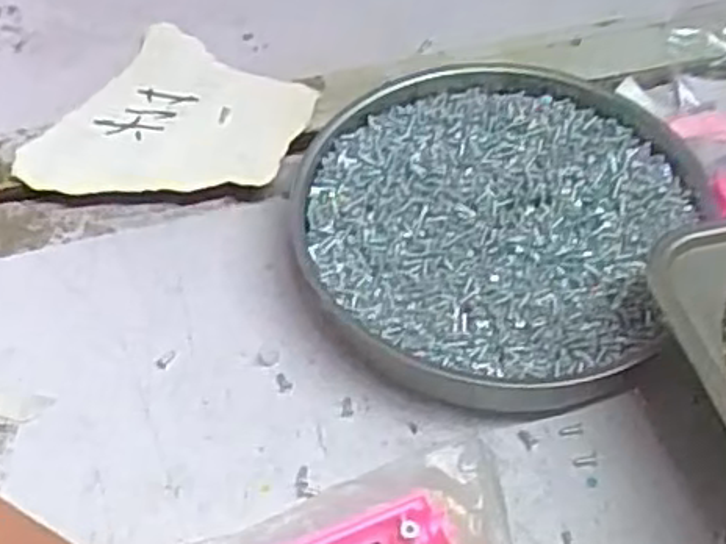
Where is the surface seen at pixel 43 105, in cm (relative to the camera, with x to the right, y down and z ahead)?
(-12.5, -6.5, 37.0)

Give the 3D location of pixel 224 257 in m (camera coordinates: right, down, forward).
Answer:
(-0.049, -0.005, 0.335)

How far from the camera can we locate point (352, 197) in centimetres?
33.1

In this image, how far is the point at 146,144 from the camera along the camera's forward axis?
1.180ft

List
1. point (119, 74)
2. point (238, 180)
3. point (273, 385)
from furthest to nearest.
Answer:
point (119, 74) > point (238, 180) > point (273, 385)

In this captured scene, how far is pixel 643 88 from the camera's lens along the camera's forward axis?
0.382m

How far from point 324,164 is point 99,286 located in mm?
89

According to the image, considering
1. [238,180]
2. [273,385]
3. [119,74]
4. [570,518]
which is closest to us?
[570,518]

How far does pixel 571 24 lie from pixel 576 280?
0.141 metres

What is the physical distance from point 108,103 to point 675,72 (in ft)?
0.739

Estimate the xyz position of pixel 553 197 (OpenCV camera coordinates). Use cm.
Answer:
(6.6, -2.6, 33.4)

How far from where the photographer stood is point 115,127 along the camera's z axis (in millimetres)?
363

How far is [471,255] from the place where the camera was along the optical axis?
0.324 m

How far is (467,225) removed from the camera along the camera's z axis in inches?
13.01

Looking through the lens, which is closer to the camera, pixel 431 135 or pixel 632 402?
pixel 632 402

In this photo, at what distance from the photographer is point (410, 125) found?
35.2 cm

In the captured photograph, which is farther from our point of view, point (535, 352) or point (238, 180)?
point (238, 180)

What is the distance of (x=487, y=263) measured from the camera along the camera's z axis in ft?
1.055

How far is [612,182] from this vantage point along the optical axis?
1.095 feet

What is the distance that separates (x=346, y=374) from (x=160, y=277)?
78mm

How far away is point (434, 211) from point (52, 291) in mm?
135

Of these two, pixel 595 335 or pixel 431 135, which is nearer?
pixel 595 335

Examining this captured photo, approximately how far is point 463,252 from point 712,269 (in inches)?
3.22
